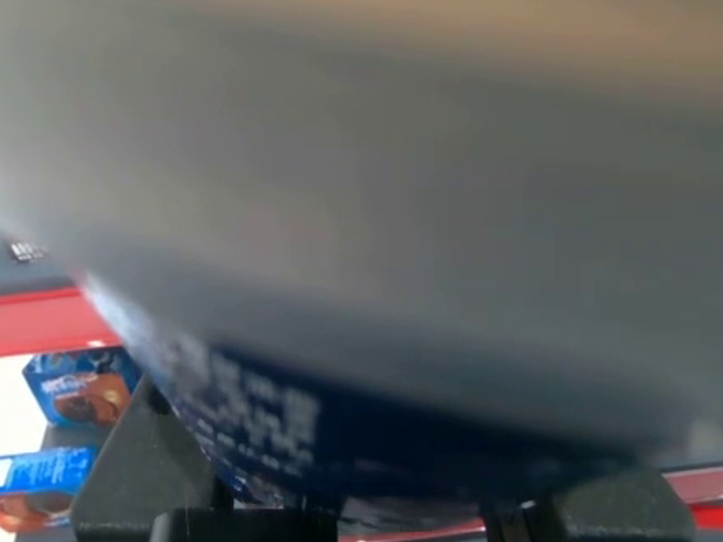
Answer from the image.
Q1. Along the viewing direction, how far away is the surface at x=62, y=284? Answer in centimeters. Reply in plain English.
A1. From the viewpoint of this photo, the surface at x=62, y=284 is 30.6 centimetres away.

Q2. What is the distance between the camera and the surface at x=60, y=375? Answer in centimeters. Reply in plain English.
A2. The range from the camera to the surface at x=60, y=375 is 56.2 centimetres.

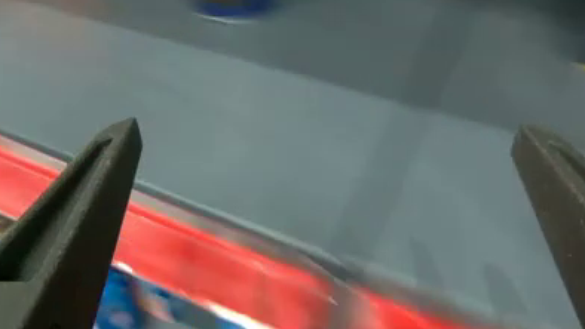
Q3. Along the viewing direction, how far away is the shelf at x=419, y=79? Answer in centimeters. Reply in plain English.
A3. From the viewpoint of this photo, the shelf at x=419, y=79 is 30.4 centimetres away.

Q4. What is the distance between the camera and the surface at x=46, y=300? Answer in centimeters. Reply in plain English.
A4. The range from the camera to the surface at x=46, y=300 is 7.6 centimetres.

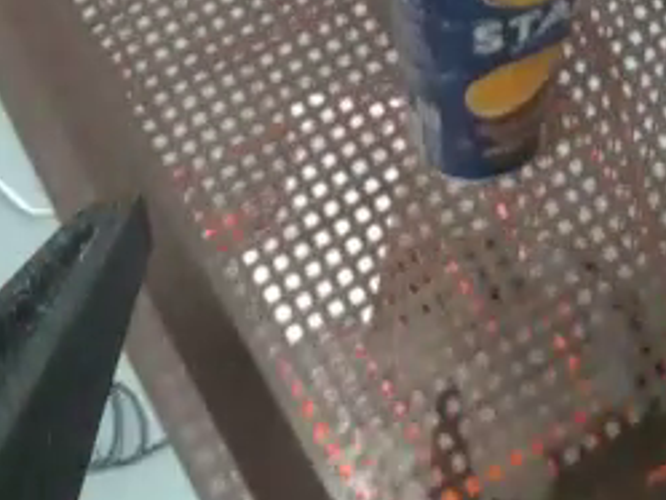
Q5. Along the viewing direction, how far away is the surface at x=282, y=381? Answer in centimeters. Reply in plain English.
A5. From the viewpoint of this photo, the surface at x=282, y=381 is 39.2 centimetres away.

Q6. What is the distance between the camera and the surface at x=565, y=399? Answer in centimeters. Reply in plain English.
A6. The range from the camera to the surface at x=565, y=399 is 37.4 centimetres.

